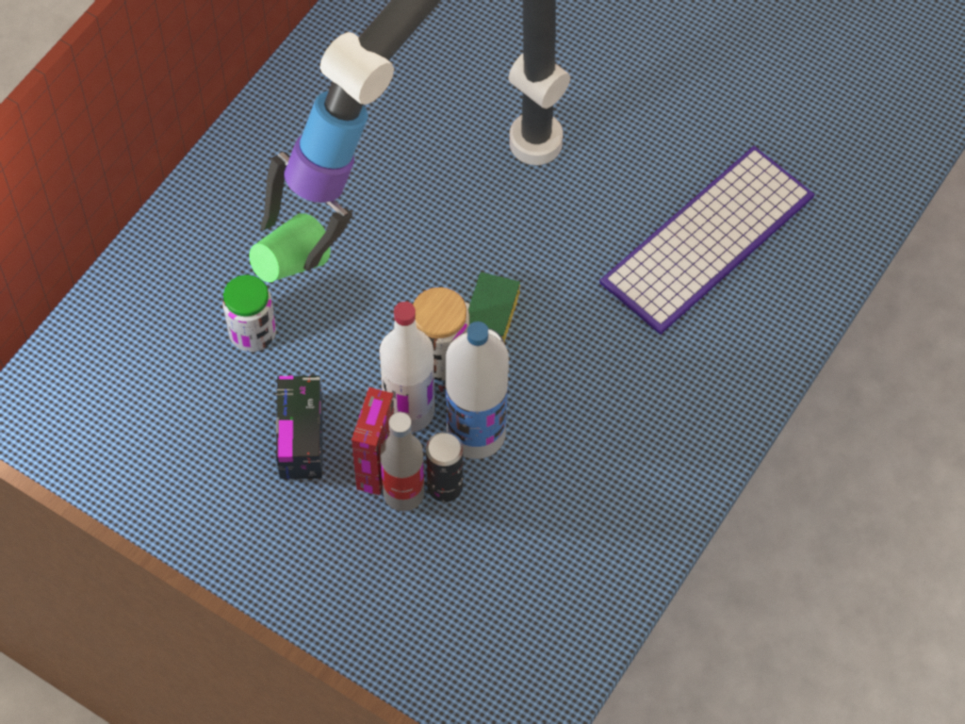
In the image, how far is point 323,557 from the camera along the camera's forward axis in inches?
122.87

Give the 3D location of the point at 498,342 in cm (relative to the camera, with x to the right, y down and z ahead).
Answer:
(2.3, -2.7, 300.4)

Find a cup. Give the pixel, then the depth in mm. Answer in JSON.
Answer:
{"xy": [287, 248], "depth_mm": 2981}

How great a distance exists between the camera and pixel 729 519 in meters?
3.866

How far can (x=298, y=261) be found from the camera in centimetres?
299.3

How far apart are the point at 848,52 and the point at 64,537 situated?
5.072 feet

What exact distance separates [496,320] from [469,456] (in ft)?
0.720

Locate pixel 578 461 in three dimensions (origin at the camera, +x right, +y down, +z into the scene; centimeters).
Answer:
(14.2, 14.8, 319.8)

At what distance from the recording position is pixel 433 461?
3051 millimetres

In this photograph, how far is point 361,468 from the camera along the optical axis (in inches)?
122.13

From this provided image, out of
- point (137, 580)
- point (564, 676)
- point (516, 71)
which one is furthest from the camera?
point (516, 71)

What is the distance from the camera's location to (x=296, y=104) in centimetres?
349.8

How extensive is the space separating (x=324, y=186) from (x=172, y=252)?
1.846 feet

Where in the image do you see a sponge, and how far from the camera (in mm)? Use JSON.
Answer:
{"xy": [494, 302], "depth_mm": 3284}

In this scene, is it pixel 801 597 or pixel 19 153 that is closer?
pixel 19 153

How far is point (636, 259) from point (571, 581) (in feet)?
1.787

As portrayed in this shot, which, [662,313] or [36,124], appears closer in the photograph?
[36,124]

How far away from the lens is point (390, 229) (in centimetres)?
338.6

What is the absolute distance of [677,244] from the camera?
3358 millimetres
